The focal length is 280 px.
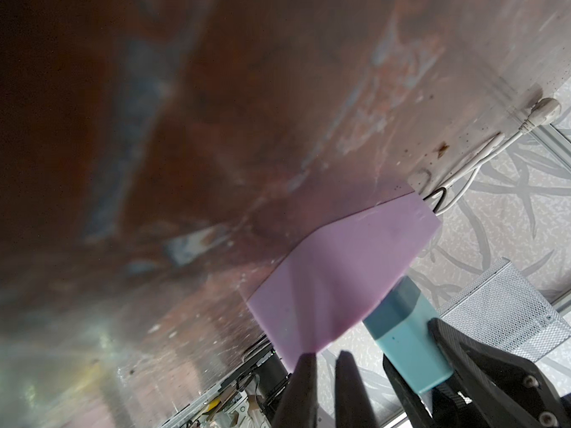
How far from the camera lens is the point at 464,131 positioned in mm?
138

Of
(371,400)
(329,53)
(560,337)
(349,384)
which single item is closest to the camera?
(329,53)

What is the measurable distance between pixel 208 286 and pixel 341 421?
0.04 m

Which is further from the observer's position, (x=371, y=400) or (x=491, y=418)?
(x=371, y=400)

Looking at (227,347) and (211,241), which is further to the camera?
(227,347)

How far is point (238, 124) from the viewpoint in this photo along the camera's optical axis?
0.03 metres

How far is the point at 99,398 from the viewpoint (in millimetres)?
90

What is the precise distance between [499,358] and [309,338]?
4.83 inches

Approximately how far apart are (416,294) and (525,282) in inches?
25.26

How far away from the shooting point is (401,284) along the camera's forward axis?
144 mm

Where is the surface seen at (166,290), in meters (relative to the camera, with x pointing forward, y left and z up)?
(0.059, 0.022, -0.014)

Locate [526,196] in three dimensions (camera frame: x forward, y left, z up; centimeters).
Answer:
(64.1, -61.7, 4.0)

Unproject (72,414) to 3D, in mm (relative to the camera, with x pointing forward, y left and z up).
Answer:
(85, 55, -50)

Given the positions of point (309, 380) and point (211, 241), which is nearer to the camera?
point (211, 241)

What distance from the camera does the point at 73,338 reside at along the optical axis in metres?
0.05

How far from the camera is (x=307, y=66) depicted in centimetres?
3.3

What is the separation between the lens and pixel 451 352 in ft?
0.41

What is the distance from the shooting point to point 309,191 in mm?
65

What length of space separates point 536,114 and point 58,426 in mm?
523

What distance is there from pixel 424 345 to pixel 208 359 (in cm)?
12.7

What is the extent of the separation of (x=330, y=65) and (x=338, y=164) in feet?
0.10

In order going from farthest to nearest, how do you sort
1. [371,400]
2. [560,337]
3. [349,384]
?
[371,400] > [560,337] > [349,384]

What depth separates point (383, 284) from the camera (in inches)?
3.65
